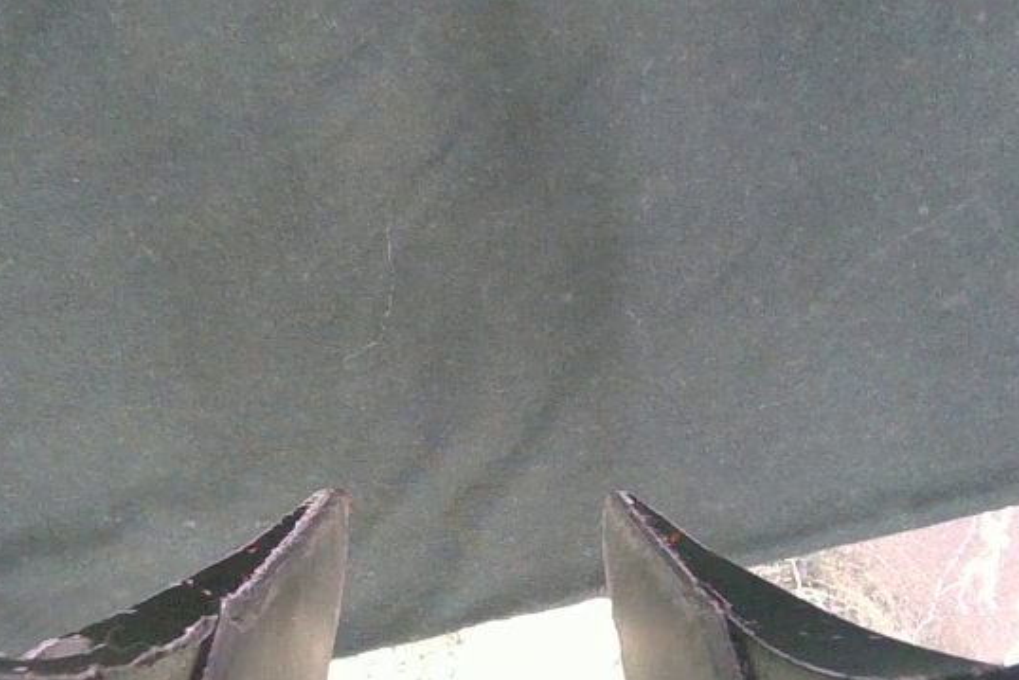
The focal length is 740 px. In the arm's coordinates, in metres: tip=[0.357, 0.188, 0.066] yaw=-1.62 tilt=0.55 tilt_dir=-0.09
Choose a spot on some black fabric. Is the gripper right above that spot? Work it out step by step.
Black fabric: at (480, 241)
Spot straight below the gripper: (470, 424)
Gap right in the picture: about 0.004 m
Gap up in the picture: about 0.048 m
Picture right, in the arm's axes = (cos(yaw), sin(yaw)) = (cos(-1.62), sin(-1.62)) = (-0.049, -0.999)
Picture up, in the arm's axes = (-sin(yaw), cos(yaw)) = (0.999, -0.049)
Move = gap right * picture right + gap up * picture up = 0.004 * (-0.049, -0.999) + 0.048 * (0.999, -0.049) = (0.048, -0.006) m
Target = tip + move = (0.357, 0.188) + (0.048, -0.006) = (0.405, 0.182) m
Distance to move = sqrt(0.048^2 + (-0.006)^2) = 0.048 m
Lined up (within 0.02 m)? 0.048 >= 0.02, so no
